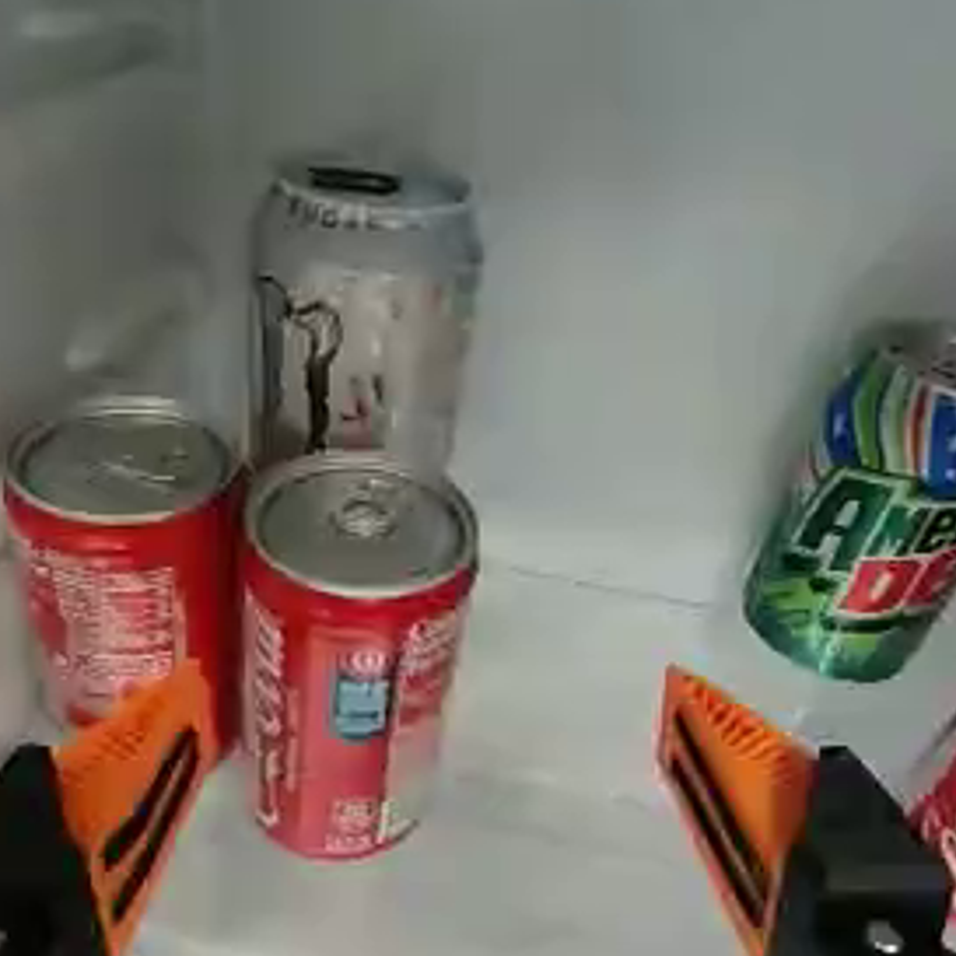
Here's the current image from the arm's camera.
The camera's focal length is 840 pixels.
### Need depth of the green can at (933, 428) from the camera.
Its depth is about 25.5 centimeters.

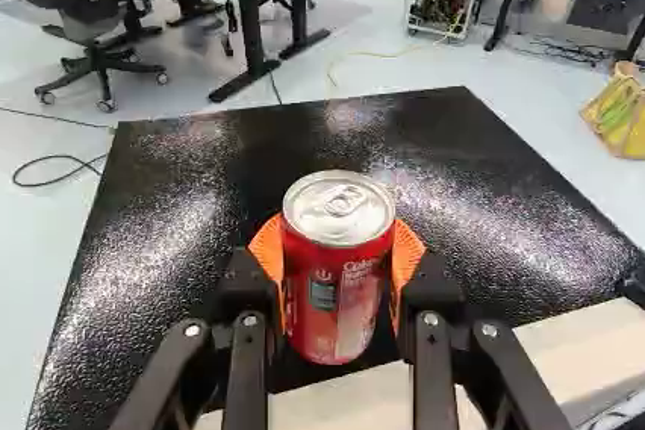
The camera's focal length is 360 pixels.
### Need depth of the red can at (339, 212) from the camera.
Its depth is about 13.3 centimeters.

